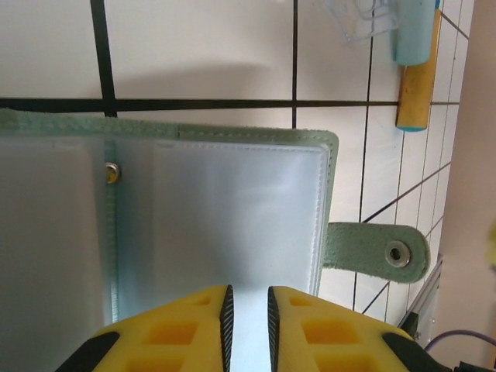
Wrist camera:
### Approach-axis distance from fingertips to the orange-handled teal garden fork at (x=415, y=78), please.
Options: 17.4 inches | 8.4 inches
8.4 inches

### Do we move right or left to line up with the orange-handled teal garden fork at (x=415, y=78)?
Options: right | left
right

